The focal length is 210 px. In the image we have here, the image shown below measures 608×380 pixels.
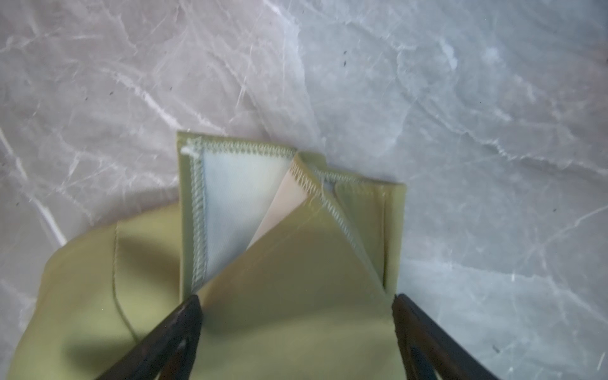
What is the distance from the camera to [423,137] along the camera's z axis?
160 mm

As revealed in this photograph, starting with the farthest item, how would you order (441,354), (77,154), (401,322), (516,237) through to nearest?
(77,154), (516,237), (401,322), (441,354)

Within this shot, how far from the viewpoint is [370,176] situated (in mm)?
160

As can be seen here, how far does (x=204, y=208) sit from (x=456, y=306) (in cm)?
18.0

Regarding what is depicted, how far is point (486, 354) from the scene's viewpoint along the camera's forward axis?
14.5cm

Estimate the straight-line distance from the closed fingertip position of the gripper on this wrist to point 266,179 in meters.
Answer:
0.069

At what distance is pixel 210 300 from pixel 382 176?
0.436ft

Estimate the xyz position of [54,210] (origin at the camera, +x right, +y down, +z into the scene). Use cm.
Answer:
(-19.8, 1.9, 17.3)

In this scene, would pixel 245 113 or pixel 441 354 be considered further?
pixel 245 113

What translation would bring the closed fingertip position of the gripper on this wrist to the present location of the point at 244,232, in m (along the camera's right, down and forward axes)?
(-0.033, -0.024, 0.035)

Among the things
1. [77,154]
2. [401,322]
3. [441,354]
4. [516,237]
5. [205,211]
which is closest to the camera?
[441,354]

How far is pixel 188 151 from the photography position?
11.6 centimetres

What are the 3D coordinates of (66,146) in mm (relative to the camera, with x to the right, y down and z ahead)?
(-193, -30, 177)

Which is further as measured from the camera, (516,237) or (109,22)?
(109,22)

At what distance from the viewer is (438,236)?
15.3 cm

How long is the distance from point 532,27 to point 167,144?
295 millimetres

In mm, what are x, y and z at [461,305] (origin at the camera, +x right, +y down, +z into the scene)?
(115, 78, 149)

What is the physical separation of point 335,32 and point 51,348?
10.33 inches

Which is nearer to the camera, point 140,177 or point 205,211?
point 205,211

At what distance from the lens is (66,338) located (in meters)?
0.117

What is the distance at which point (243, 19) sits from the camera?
0.582ft

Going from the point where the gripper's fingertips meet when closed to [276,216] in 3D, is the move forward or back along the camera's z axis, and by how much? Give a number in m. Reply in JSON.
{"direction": "forward", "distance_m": 0.030}

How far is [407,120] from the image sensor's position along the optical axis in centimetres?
16.2

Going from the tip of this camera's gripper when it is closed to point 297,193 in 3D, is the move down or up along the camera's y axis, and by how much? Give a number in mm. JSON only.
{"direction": "up", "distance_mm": 46}

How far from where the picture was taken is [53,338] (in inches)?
4.58

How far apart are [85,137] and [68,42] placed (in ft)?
0.274

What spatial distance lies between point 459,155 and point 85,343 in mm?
262
